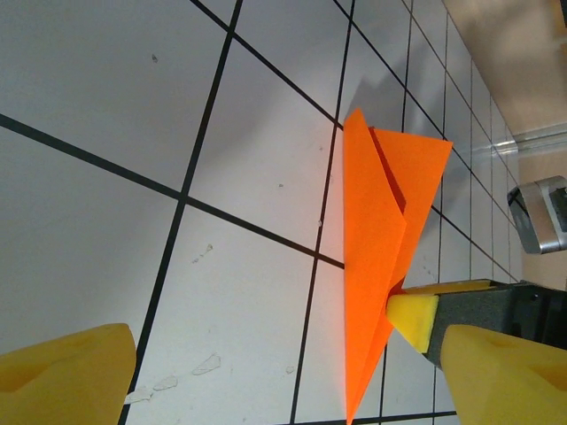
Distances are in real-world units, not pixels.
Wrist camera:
point-to-point distance the spot at (60, 139)–the spot at (320, 235)	6.1 in.
distance from camera to the spot at (60, 139)	5.0 in.
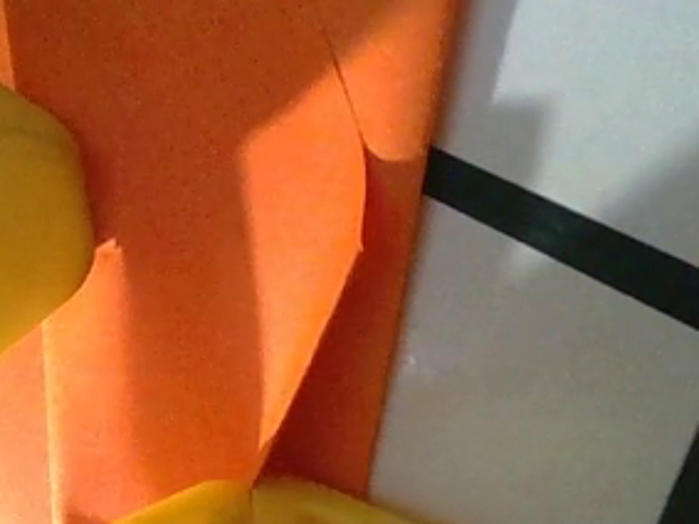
point-to-point distance the spot at (334, 453)–the spot at (458, 90)	1.4 in.
distance from camera to the spot at (448, 164)	3.1 in.
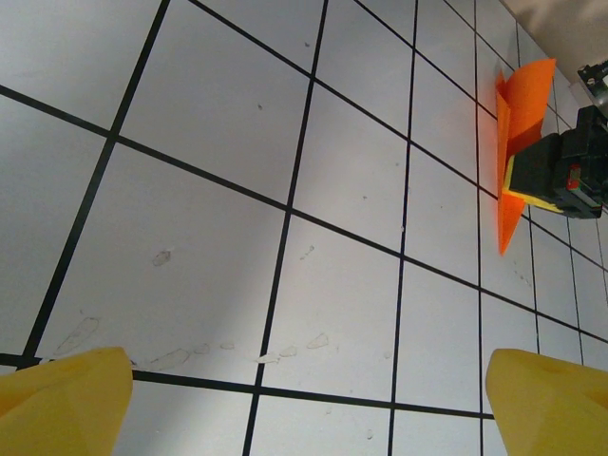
point-to-point distance the spot at (435, 384)–the spot at (101, 166)	9.9 in.
distance from camera to the spot at (101, 166)	6.6 in.
